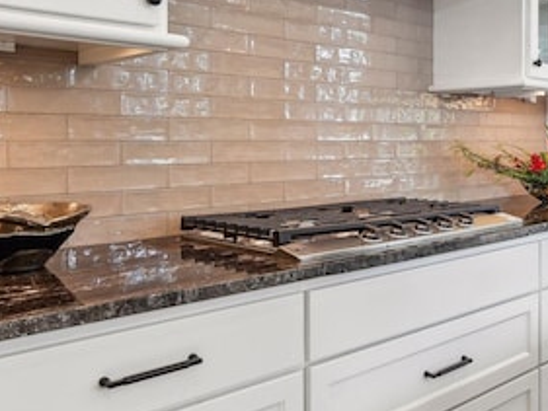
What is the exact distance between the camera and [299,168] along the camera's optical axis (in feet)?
7.54

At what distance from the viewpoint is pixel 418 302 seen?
1750mm

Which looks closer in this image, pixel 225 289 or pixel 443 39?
pixel 225 289

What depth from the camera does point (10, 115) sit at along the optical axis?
175 centimetres

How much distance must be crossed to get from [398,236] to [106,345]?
31.1 inches

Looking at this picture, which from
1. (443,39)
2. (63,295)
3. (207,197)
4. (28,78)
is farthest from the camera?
(443,39)

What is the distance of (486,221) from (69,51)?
49.4 inches

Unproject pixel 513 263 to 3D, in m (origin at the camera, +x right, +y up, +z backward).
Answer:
(0.75, -0.18, -2.02)

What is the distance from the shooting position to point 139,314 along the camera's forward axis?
129cm

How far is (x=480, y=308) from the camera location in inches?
75.8

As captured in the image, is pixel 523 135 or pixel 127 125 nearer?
pixel 127 125

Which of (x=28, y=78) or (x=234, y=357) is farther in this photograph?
(x=28, y=78)

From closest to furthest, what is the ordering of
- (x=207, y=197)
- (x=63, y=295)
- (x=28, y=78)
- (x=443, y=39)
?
(x=63, y=295) → (x=28, y=78) → (x=207, y=197) → (x=443, y=39)

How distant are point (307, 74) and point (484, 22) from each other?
0.82 m

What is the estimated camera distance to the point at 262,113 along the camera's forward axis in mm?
2191

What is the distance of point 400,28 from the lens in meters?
2.60

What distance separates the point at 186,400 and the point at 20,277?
0.42 metres

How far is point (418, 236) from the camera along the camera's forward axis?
1.78m

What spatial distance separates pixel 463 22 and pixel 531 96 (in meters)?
0.72

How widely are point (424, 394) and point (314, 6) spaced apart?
1.32 m

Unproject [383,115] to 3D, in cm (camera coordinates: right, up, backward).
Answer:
(42, 34, -254)

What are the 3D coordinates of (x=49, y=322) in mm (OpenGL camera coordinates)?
(-346, -183, -1182)

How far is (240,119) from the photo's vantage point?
2143mm
